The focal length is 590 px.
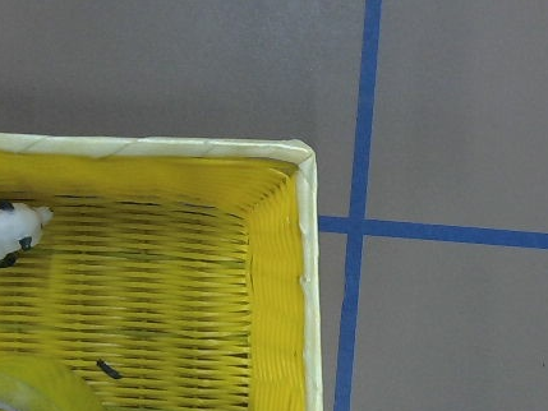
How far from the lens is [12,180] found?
34.1cm

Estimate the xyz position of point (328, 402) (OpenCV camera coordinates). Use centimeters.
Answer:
(3.4, 12.1, 35.4)

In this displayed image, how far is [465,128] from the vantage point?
1.203 feet

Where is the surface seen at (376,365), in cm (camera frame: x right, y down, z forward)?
(6.3, 9.9, 35.5)

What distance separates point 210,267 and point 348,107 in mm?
130

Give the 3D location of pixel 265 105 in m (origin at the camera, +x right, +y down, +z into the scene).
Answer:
(-0.005, -0.062, 0.370)

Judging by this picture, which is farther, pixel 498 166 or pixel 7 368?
pixel 498 166

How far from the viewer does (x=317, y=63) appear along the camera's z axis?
0.372m

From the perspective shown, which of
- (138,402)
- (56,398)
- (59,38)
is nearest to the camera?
(56,398)

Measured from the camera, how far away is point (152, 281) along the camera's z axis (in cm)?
35.5

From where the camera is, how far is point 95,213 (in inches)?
14.14

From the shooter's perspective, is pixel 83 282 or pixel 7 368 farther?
pixel 83 282

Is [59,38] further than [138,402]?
Yes

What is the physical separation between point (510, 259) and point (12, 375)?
29.5 centimetres

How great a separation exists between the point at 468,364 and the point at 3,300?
11.16 inches

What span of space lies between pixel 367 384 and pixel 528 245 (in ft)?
0.440

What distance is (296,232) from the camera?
0.968ft

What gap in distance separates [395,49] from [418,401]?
221mm

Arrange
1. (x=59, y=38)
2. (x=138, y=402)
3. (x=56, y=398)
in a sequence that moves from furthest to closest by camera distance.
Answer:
(x=59, y=38)
(x=138, y=402)
(x=56, y=398)

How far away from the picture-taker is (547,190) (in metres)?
0.363

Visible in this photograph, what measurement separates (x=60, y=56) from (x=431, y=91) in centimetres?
22.8

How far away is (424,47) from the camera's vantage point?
0.371 meters

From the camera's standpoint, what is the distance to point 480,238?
0.361m
